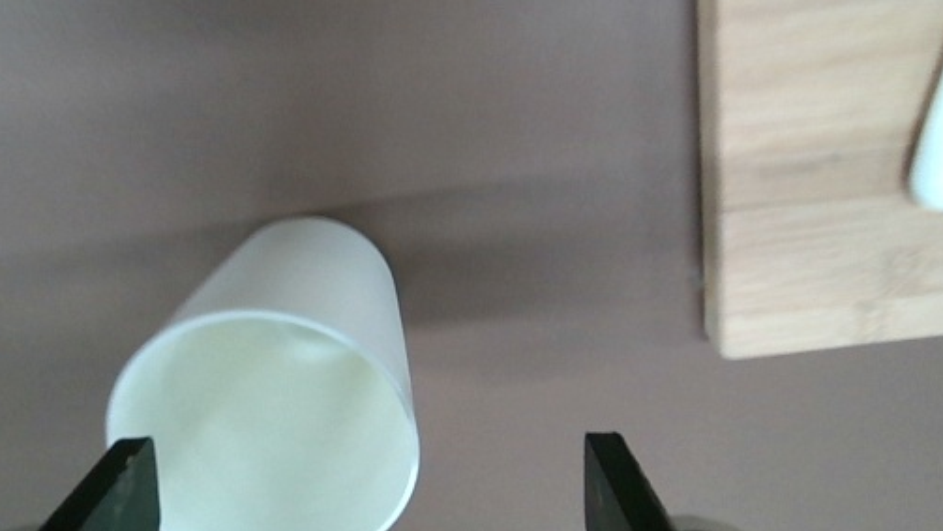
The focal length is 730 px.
(1) Looking down the gripper's axis, how far ahead of the tips is the hidden cup? No need to be exact. Reply in plain English.
Solution: Roughly 60mm ahead of the tips.
(2) For alignment with the hidden cup, is a rightward move of the end effector required? Answer yes or no.
Solution: No.
